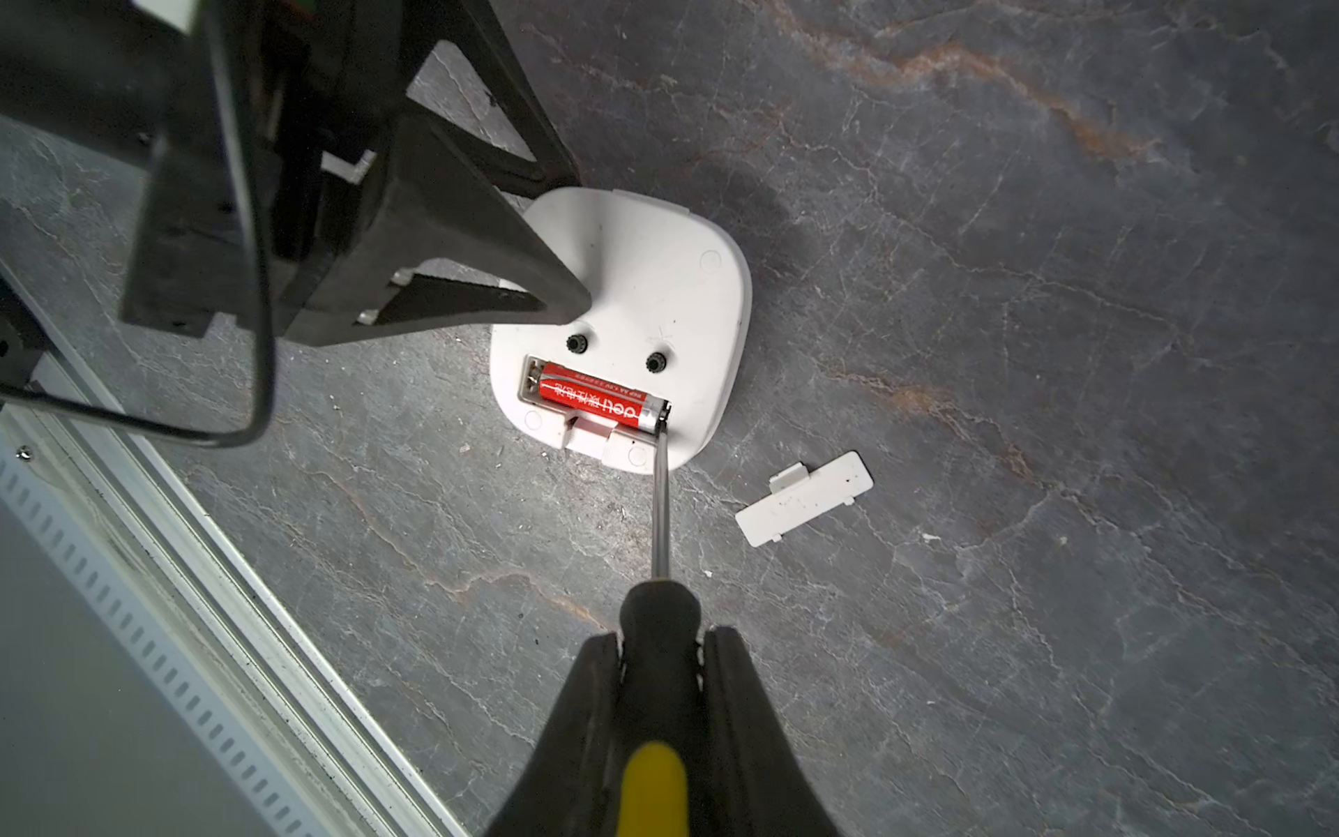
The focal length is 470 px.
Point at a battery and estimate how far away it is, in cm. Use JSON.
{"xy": [598, 395], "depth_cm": 17.5}
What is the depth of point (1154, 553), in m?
0.179
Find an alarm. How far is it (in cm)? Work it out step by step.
Location: (653, 284)
Edges: (586, 454), (656, 199)
Span in pixels = √((656 − 586)² + (454 − 199)²) = 264 px
Real span ≈ 9.0 cm
Depth = focal length × real span ÷ span in pixels = 470 × 9.0 ÷ 264 = 16.0 cm
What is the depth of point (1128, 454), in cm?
17.5
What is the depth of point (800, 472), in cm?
19.7
